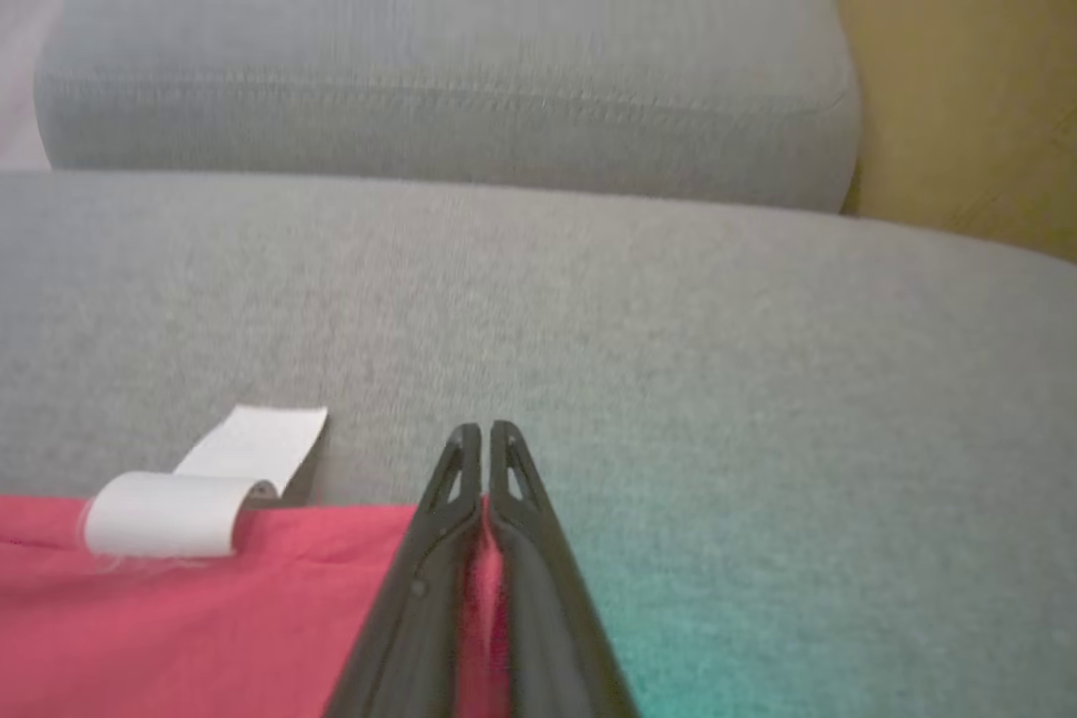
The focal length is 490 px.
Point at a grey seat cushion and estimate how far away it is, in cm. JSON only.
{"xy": [665, 98], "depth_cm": 26.1}
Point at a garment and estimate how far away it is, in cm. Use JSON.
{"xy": [5, 626], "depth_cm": 9.9}
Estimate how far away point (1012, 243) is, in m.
0.255
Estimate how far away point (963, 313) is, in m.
0.164
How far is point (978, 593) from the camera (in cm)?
11.3
